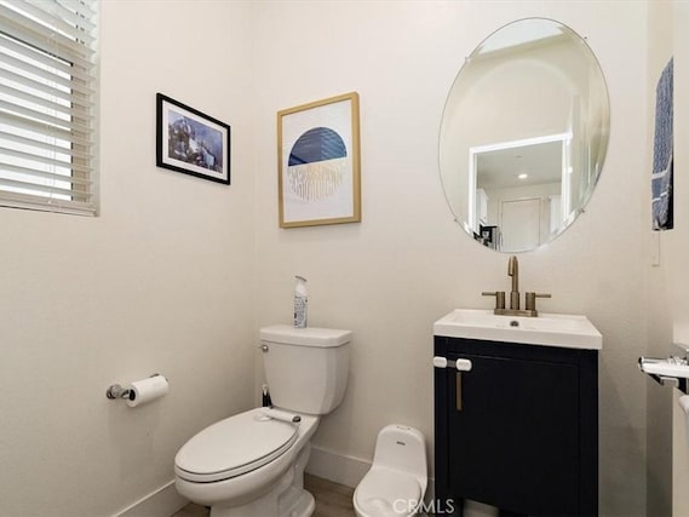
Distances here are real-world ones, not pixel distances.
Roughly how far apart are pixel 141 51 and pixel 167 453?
1.71 m

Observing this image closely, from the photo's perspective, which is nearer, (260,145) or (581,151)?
(581,151)

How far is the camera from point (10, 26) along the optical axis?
3.71ft

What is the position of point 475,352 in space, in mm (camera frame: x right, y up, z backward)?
(412, -298, -1097)

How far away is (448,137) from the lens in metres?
1.55

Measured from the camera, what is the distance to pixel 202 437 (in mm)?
1356

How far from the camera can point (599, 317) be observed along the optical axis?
4.26 feet

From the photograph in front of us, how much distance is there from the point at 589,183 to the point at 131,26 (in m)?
1.91

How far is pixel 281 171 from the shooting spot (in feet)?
6.40

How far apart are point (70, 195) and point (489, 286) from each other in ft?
5.39

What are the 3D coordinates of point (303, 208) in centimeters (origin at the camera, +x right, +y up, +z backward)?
(-22, 27, -187)

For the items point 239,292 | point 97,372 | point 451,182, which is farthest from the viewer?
point 239,292

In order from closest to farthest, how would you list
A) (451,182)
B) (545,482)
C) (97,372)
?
(545,482) → (97,372) → (451,182)

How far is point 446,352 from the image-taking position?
3.73 ft

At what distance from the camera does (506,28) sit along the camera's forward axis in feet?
4.73

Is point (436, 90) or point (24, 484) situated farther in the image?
point (436, 90)

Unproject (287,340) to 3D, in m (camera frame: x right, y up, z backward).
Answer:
(-0.26, -0.38, -1.62)

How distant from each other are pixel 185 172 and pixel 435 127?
46.0 inches

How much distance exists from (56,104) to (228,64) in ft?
2.99

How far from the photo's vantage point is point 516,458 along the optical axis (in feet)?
3.42

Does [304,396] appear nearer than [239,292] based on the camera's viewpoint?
Yes

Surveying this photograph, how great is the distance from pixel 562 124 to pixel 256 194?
1546 millimetres

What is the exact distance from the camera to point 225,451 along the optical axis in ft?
4.11
